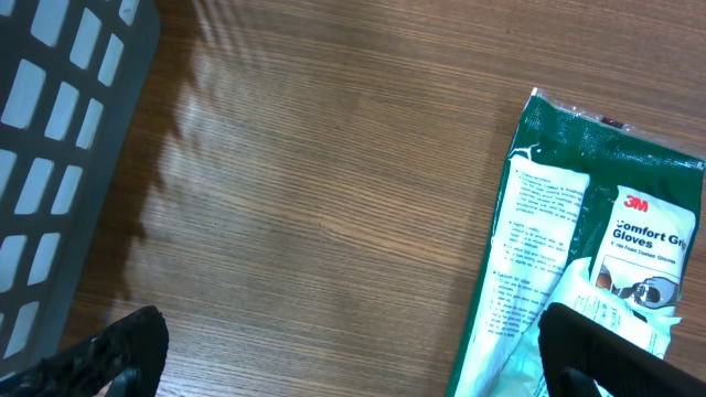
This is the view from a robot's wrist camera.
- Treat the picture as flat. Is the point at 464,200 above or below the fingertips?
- The point at 464,200 appears above the fingertips in the picture.
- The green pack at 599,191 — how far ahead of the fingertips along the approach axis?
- That'd be 13.9 cm.
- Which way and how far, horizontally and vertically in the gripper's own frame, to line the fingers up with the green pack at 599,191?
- It's 16.2 cm right and 2.4 cm down.
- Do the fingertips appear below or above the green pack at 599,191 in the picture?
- In the picture, the fingertips are below the green pack at 599,191.
